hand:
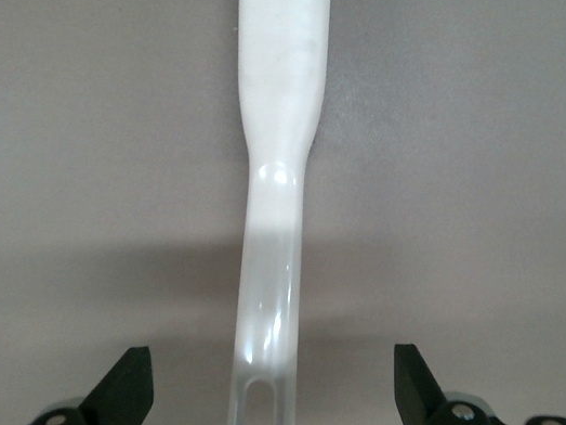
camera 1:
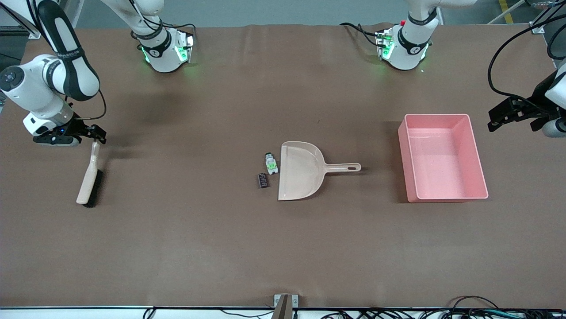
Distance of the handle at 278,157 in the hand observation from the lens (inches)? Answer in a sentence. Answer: In camera coordinates, the handle at 278,157 in the hand observation has a depth of 6.9 inches.
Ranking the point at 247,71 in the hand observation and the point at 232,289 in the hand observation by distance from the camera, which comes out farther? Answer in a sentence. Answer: Between the point at 232,289 in the hand observation and the point at 247,71 in the hand observation, the one that lies farther from the camera is the point at 232,289 in the hand observation.
